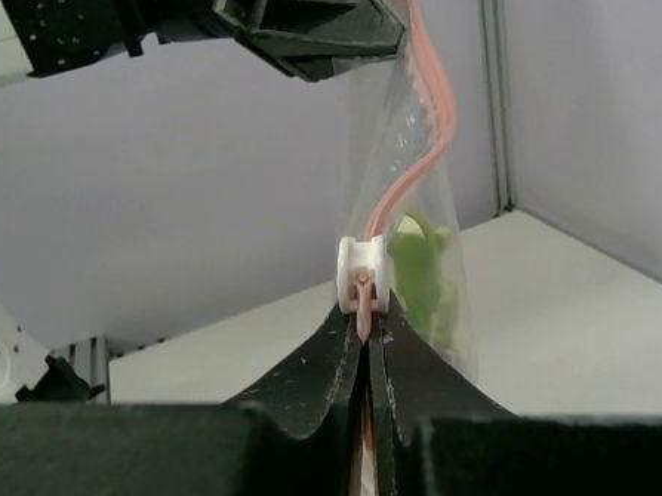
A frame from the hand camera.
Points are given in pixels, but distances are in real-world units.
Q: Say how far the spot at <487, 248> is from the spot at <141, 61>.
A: Around 579 mm.
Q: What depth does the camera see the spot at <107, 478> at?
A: Around 33 mm.
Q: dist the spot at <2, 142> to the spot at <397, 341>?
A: Around 805 mm.
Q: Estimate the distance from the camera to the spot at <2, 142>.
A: Around 767 mm.
